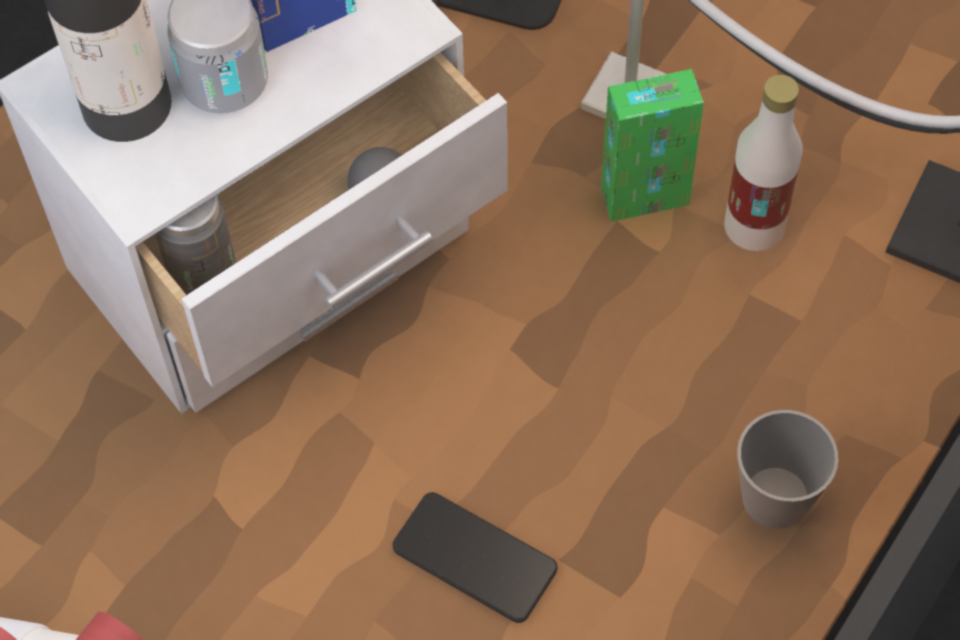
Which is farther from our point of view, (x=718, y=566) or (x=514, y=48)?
(x=514, y=48)

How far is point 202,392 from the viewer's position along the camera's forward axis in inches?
74.51

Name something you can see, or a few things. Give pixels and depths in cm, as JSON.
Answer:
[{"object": "jar", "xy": [217, 53], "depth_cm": 163.9}, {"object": "phone", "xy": [475, 557], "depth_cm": 183.9}]

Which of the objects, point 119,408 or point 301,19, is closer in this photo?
point 301,19

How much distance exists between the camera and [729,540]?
1852 millimetres

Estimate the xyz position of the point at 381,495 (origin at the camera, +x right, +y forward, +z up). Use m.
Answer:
(-0.091, 1.879, -0.161)

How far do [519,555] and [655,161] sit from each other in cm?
39.7

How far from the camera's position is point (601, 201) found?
2.028 m

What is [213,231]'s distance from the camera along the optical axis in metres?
1.702

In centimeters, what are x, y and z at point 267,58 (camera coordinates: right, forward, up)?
(-18.1, 174.1, 22.3)

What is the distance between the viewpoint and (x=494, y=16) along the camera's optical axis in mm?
2128

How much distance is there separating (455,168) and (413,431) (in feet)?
0.934

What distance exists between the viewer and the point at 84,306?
6.495ft

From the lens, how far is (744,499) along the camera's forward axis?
1845 millimetres

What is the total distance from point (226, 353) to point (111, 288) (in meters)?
0.173

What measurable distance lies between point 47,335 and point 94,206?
12.93 inches

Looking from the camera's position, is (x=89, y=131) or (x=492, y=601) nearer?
(x=89, y=131)

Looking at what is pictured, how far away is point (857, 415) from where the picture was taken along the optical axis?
1.911 meters
